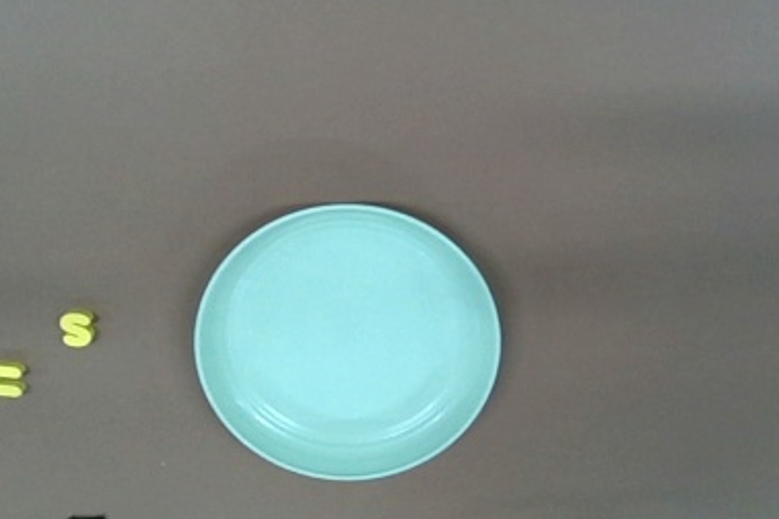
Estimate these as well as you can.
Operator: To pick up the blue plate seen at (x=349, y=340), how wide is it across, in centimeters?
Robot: About 20 cm
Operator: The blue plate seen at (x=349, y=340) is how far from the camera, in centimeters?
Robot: About 54 cm
